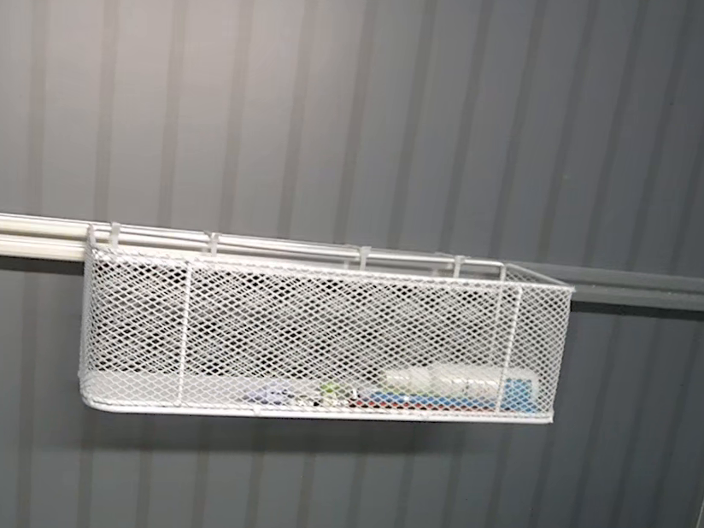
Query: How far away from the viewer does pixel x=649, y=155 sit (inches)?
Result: 28.9 in.
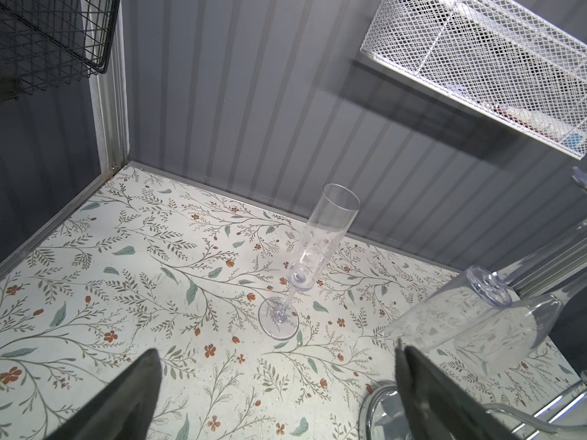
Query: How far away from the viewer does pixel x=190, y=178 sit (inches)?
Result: 24.1 in.
